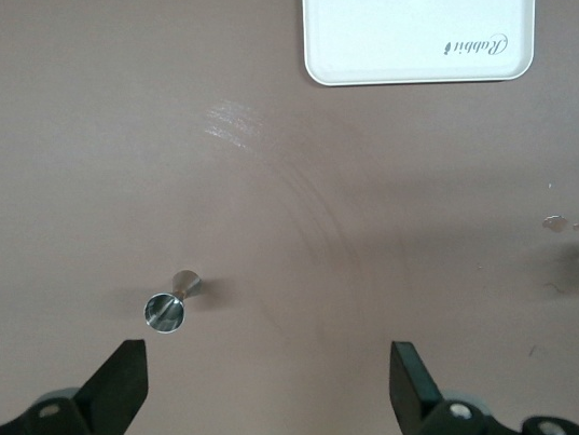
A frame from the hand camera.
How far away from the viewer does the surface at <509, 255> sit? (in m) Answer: 0.600
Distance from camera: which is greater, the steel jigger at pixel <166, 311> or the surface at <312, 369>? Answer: surface at <312, 369>
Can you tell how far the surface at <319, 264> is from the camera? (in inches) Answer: 23.6
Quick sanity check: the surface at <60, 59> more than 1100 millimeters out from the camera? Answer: No.
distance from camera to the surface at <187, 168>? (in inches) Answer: 22.7
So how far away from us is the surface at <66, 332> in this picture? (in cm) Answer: 60.9
